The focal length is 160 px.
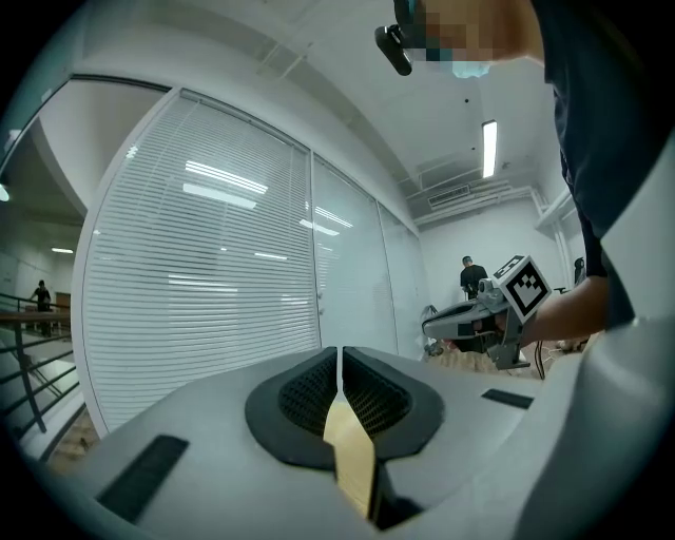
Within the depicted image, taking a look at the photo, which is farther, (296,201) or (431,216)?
(431,216)

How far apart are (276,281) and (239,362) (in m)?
0.429

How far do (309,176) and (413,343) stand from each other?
2.446m

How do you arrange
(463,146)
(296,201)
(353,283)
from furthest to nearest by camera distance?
(463,146) → (353,283) → (296,201)

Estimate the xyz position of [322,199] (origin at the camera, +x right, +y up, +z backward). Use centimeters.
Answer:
(-13.0, 55.6, -119.5)

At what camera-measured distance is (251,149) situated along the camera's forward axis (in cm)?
78.9

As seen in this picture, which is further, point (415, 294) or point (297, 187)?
point (415, 294)

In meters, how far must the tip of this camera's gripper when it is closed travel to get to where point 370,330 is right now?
1.327

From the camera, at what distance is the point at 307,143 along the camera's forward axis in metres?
1.140

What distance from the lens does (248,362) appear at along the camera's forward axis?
1.973ft

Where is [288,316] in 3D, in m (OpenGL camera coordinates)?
(-0.268, -0.252, -0.808)

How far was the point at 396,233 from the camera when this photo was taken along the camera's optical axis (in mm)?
2303

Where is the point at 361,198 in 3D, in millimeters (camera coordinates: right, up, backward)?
(255, 806, -1702)

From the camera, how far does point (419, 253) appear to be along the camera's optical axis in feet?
10.705

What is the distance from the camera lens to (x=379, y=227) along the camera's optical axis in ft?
6.151

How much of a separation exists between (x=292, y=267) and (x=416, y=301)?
7.386 ft

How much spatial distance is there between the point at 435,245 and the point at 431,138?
2327 mm

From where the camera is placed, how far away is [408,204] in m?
3.429

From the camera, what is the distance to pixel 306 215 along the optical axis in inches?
40.95

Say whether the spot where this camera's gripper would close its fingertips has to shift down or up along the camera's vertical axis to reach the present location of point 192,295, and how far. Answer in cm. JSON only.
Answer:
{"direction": "down", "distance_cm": 5.0}

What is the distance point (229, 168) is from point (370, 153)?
245.5 cm

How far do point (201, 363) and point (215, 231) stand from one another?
1.854 ft

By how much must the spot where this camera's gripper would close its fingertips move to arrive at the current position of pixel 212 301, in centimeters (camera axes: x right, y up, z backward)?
(-53.1, -7.7, -44.3)

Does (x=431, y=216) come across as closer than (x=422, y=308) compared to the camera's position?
No

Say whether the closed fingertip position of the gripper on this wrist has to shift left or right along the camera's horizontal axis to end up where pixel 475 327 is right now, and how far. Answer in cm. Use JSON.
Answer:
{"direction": "right", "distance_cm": 20.2}

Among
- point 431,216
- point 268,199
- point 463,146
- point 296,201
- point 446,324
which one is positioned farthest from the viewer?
point 431,216

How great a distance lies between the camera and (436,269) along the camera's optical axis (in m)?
3.377
